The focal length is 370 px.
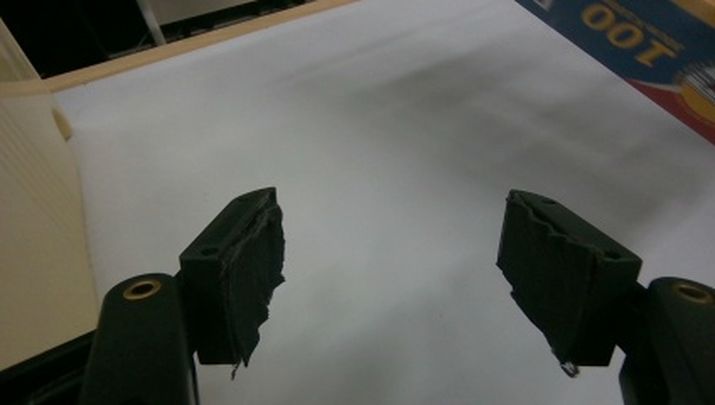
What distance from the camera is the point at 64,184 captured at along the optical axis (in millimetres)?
231

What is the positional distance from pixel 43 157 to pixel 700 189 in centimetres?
39.8

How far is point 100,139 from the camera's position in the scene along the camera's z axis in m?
0.30

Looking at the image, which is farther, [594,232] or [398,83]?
[398,83]

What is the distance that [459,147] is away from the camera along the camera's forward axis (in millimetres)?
267

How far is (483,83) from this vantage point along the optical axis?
32.5cm

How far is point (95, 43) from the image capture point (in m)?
1.48

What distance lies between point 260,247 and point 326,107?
247mm

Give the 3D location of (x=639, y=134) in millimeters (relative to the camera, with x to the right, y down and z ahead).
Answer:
(206, -50, 264)

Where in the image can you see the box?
(641,51)

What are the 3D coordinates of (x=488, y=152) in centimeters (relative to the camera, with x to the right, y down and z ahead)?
(9.3, -3.6, 26.1)

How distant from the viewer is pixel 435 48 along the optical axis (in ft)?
1.24

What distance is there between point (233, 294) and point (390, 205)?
0.17 m

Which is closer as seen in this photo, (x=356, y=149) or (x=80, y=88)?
(x=356, y=149)

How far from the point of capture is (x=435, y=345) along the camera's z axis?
16.9cm

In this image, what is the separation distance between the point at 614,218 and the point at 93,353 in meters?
0.25

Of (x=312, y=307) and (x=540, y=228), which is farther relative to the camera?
(x=312, y=307)

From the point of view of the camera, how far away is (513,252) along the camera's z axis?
0.317 feet
